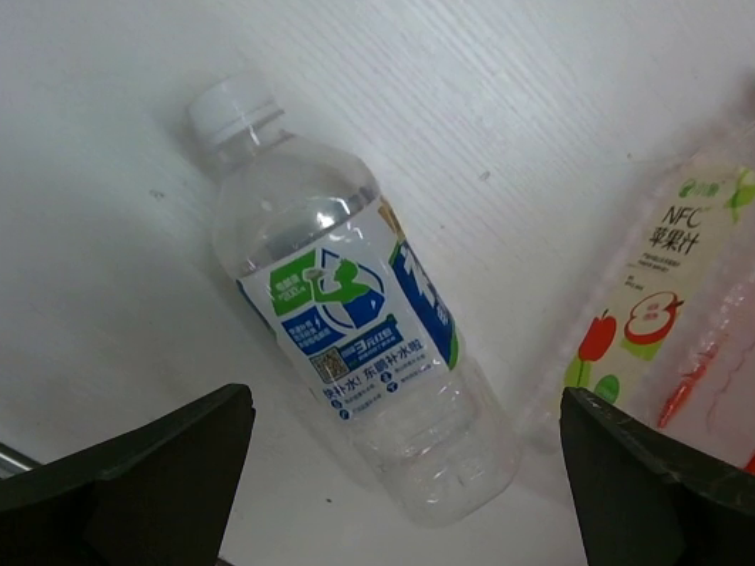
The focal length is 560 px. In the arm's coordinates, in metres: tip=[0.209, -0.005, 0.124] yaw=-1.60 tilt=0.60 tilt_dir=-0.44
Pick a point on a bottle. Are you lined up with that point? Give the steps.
Bottle: at (309, 238)
Going straight down, the gripper lands at: (367, 330)
Offset right in the image ≈ -0.018 m
Offset up in the image ≈ 0.033 m
Image right, in the arm's axes = (cos(yaw), sin(yaw)) = (cos(-1.60), sin(-1.60)) = (-0.029, -1.000)
Image up, in the arm's axes = (-sin(yaw), cos(yaw)) = (1.000, -0.029)
Move = offset right * image right + offset up * image up = -0.018 * (-0.029, -1.000) + 0.033 * (1.000, -0.029) = (0.034, 0.017) m
Goal = tip + move = (0.209, -0.005) + (0.034, 0.017) = (0.243, 0.012) m
Length of the move = sqrt(0.034^2 + 0.017^2) = 0.038 m
Lined up (within 0.02 m)? 0.038 >= 0.02, so no
